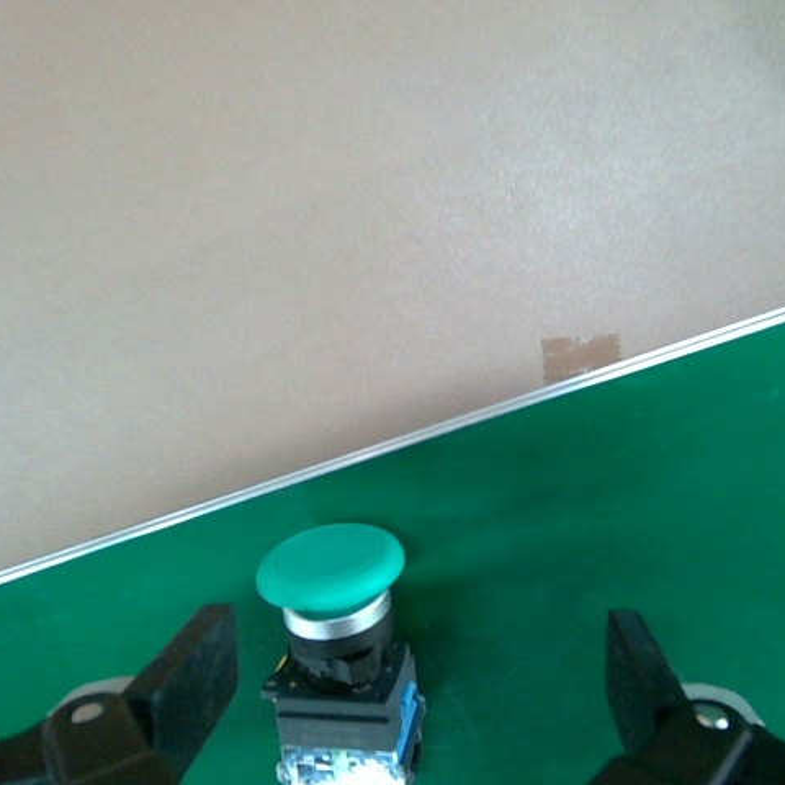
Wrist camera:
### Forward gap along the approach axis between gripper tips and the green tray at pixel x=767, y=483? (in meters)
0.010

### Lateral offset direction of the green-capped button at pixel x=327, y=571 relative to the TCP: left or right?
left

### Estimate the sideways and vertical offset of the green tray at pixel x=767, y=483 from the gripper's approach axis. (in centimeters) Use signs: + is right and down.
(9.2, -3.5)

